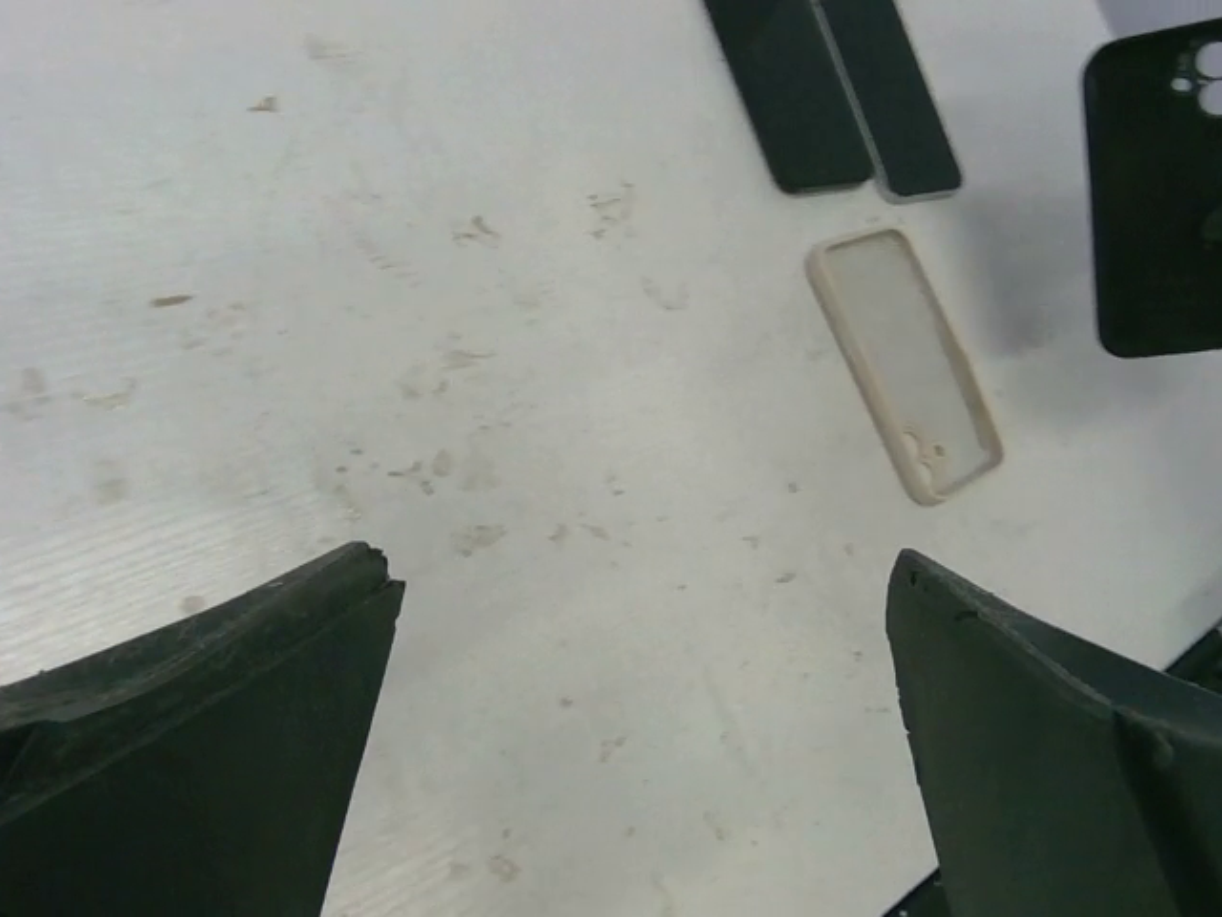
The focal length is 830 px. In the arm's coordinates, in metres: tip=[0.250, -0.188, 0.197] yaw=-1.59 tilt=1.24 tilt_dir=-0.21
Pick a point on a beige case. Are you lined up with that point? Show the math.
Beige case: at (904, 363)
Spot straight below the gripper: (412, 644)
Gap right in the picture ≈ 0.249 m
Gap up in the picture ≈ 0.166 m
Picture right, in the arm's axes = (cos(yaw), sin(yaw)) = (cos(-1.59), sin(-1.59)) = (-0.019, -1.000)
Picture up, in the arm's axes = (-sin(yaw), cos(yaw)) = (1.000, -0.019)
Move = gap right · picture right + gap up · picture up = 0.249 · (-0.019, -1.000) + 0.166 · (1.000, -0.019) = (0.161, -0.252) m
Target = tip + move = (0.250, -0.188) + (0.161, -0.252) = (0.411, -0.440) m
Distance to move = √(0.161² + (-0.252)²) = 0.299 m
Lined up (within 0.02 m)? 0.299 ≥ 0.02, so no
